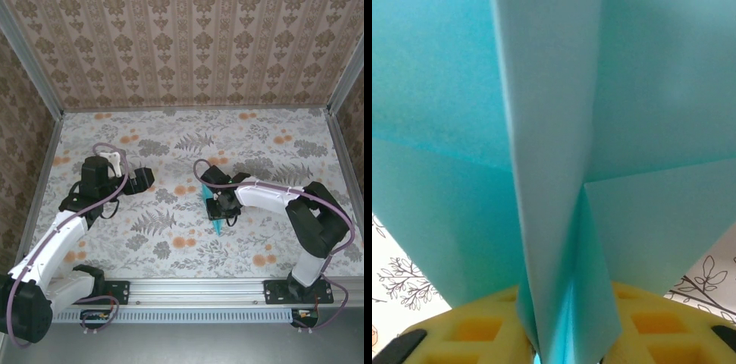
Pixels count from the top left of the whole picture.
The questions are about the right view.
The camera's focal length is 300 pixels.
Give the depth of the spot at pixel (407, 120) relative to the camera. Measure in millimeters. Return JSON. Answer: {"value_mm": 85}
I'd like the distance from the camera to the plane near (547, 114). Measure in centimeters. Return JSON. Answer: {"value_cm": 6.4}
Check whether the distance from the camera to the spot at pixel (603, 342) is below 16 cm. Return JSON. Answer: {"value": true}
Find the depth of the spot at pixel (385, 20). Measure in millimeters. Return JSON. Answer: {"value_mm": 80}
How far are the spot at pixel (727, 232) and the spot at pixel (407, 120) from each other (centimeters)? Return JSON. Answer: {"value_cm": 10.1}
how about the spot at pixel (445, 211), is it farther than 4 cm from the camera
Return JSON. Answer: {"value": true}
